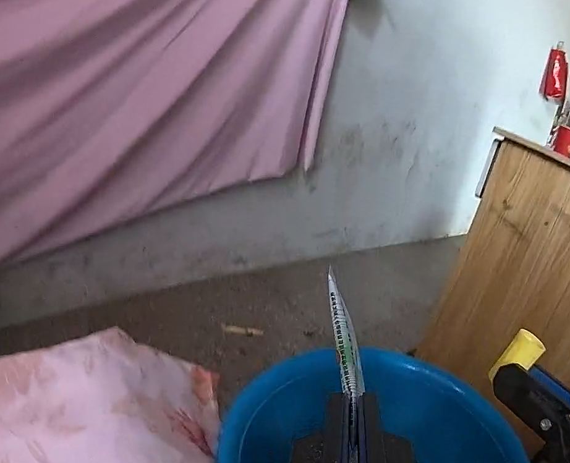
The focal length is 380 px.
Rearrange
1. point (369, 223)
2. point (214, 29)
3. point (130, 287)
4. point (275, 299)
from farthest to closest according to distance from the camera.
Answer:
1. point (369, 223)
2. point (275, 299)
3. point (130, 287)
4. point (214, 29)

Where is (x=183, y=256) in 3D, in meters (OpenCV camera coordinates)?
(-0.326, 0.072, 1.196)

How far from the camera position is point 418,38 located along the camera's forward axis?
1308mm

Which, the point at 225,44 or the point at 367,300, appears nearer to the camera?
the point at 225,44

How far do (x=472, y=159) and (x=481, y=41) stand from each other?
688 mm

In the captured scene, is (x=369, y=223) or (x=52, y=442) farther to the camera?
(x=369, y=223)

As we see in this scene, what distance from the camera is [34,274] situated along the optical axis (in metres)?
0.900

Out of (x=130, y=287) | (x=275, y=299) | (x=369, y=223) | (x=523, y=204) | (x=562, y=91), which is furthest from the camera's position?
(x=562, y=91)

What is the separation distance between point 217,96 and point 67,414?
2.902 feet

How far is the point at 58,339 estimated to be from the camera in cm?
91.1

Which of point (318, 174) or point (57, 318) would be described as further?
point (318, 174)

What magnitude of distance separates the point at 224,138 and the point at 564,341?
956 mm

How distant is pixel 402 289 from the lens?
146.6 centimetres

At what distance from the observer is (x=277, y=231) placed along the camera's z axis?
1.382m

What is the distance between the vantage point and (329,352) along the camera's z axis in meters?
0.362

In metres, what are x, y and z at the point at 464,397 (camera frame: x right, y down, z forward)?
(0.175, 0.159, 0.316)

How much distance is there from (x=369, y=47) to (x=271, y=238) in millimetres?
777

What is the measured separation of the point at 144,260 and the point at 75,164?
39.8 centimetres

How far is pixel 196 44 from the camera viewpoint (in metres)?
0.862

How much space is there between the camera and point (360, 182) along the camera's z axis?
1.513 metres

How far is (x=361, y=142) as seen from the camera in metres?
1.417

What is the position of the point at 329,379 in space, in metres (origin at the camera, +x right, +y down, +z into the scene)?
(0.041, 0.144, 0.349)

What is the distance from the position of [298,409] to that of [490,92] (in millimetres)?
1969
